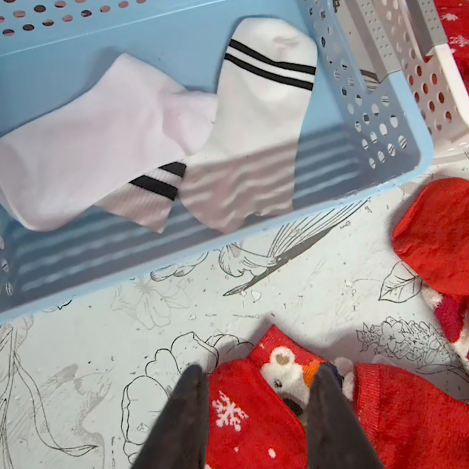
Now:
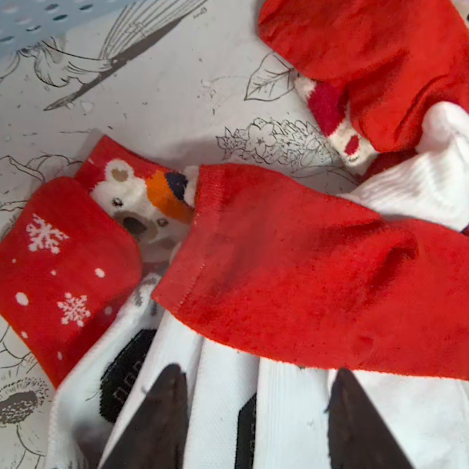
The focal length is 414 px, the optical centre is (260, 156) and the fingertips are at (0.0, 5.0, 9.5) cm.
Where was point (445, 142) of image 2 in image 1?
out of view
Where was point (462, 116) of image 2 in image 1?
out of view
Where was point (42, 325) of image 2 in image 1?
out of view
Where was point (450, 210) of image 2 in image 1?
out of view
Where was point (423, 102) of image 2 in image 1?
out of view
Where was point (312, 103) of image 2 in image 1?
[439, 312]
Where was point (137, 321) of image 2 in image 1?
out of view
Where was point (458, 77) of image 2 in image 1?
out of view
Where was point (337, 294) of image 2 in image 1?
out of view
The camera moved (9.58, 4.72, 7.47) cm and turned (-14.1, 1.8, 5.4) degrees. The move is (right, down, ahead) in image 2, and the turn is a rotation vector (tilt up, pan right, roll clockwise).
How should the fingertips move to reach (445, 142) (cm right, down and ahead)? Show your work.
In image 1: out of view, so can't triangulate
Estimated depth ~ 22.3 cm
Right of the camera = (x - centre x) * depth / focal length = (445 - 260) * 22.3 / 414 = 10.0 cm
Down from the camera = (y - centre y) * depth / focal length = (142 - 156) * 22.3 / 414 = -0.8 cm
Offset = (right, down, depth) - fingertips = (10.0, -0.8, 22.3) - (0.0, 5.0, 9.5) = (10.0, -5.8, 12.8) cm
Is that point where the fingertips would close? no
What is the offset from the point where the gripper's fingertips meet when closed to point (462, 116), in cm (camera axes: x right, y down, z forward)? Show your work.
In image 1: out of view, so can't triangulate
Estimated depth ~ 23.2 cm
Right of the camera ~ 11.4 cm
Down from the camera ~ -2.1 cm
Offset = (right, down, depth) - fingertips = (11.4, -2.1, 23.2) - (0.0, 5.0, 9.5) = (11.4, -7.1, 13.7) cm
Is that point where the fingertips would close? no
